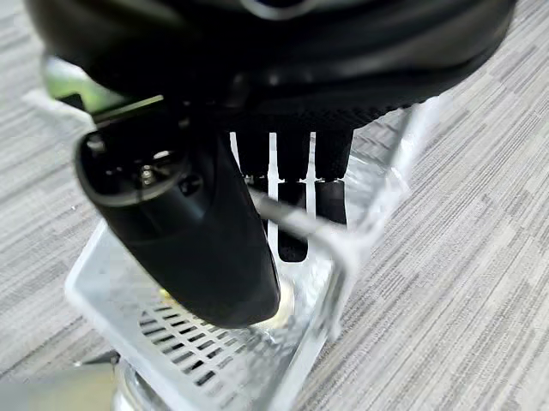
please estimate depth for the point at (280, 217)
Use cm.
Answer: 11.8
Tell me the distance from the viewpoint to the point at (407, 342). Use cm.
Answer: 58.5
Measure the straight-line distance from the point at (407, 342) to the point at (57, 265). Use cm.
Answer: 82.1
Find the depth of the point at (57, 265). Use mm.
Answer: 600
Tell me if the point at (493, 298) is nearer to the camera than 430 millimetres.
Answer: Nope.
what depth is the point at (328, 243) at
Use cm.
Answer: 12.5
